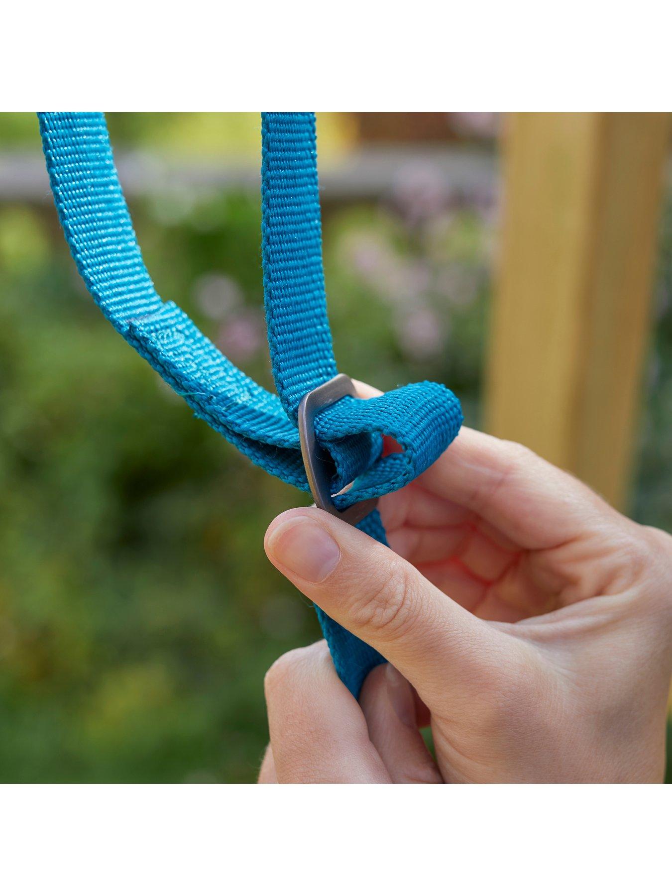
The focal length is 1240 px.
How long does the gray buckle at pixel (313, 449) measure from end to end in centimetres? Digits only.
4
